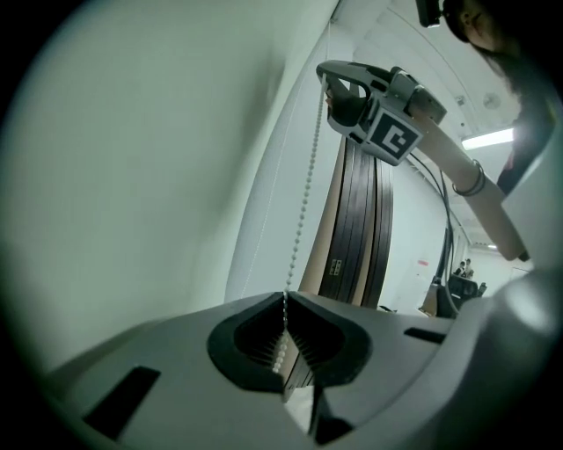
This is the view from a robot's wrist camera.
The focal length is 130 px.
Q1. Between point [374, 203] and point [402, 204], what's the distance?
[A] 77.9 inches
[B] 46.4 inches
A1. A

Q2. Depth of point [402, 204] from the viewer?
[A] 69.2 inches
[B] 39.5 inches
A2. A

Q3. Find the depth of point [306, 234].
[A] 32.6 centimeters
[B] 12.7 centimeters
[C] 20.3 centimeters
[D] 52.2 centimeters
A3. A

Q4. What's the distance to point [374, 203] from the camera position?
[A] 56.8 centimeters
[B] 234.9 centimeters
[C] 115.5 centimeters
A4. A

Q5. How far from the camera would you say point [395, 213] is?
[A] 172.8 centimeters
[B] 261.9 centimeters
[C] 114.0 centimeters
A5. A

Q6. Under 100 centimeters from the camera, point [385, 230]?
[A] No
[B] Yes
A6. B

